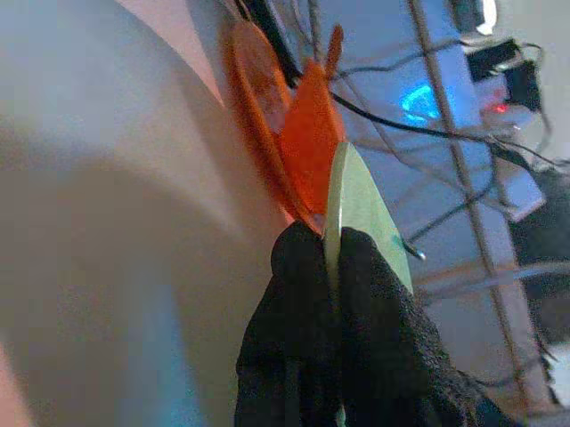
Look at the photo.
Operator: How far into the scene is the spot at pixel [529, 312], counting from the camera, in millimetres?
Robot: 605 millimetres.
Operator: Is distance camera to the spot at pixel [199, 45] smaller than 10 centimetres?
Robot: Nope.
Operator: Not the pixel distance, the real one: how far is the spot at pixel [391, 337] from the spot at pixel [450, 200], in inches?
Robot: 21.1 inches.
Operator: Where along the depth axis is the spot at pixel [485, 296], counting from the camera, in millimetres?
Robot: 632 millimetres.
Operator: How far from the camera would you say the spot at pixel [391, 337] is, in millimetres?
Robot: 60 millimetres.
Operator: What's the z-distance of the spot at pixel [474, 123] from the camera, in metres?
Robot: 0.490 metres.
